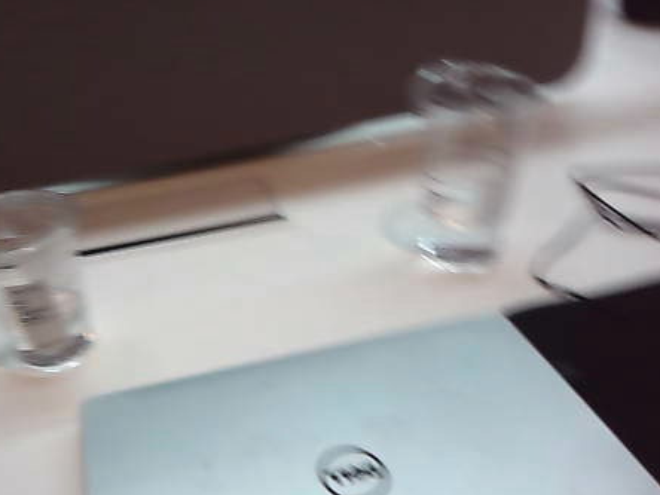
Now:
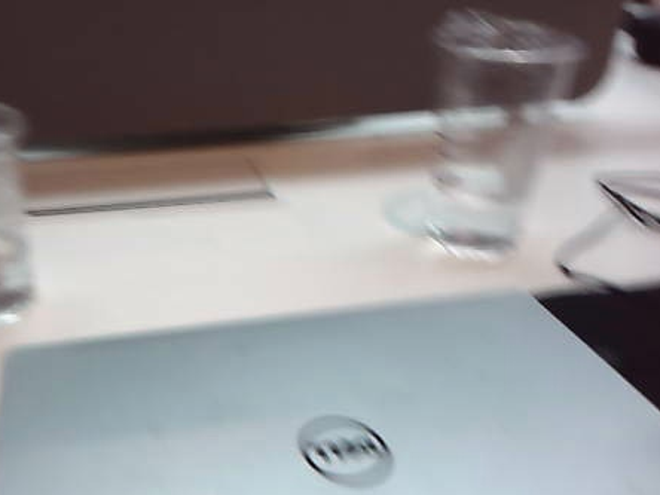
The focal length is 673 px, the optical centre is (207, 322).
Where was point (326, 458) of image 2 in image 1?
[339, 482]
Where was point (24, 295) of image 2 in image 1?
[87, 339]
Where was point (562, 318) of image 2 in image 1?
[530, 336]
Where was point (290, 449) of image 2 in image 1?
[310, 476]
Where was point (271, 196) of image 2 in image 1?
[281, 218]
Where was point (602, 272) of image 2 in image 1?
[572, 281]
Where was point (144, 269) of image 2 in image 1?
[180, 306]
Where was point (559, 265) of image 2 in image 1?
[535, 277]
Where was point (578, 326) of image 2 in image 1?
[546, 339]
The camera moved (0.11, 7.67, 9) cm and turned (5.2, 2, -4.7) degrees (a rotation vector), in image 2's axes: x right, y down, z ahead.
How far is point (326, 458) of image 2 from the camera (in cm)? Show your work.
Same point in image 1: (339, 482)
Lens distortion: small
Without the rotation = (339, 482) rotated by (-5.2, -2, 4.7) degrees = (302, 557)
Shift in y = 557 - 458 = 99 px
Pixels from centre = 557 - 322 = 235 px
Depth = (focal length * move down - pixels from centre * move ahead) / shift = (673 * 7.67 - 235 * 9) / 99 = (5161.91 - 2115) / 99 = 3046.91 / 99 = 30.8 cm
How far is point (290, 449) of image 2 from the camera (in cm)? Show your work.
Same point in image 1: (310, 476)
Lens distortion: small
Without the rotation = (310, 476) rotated by (-5.2, -2, 4.7) degrees = (273, 548)
Shift in y = 548 - 449 = 99 px
Pixels from centre = 548 - 322 = 226 px
Depth = (focal length * move down - pixels from centre * move ahead) / shift = (673 * 7.67 - 226 * 9) / 99 = (5161.91 - 2034) / 99 = 3127.91 / 99 = 31.6 cm
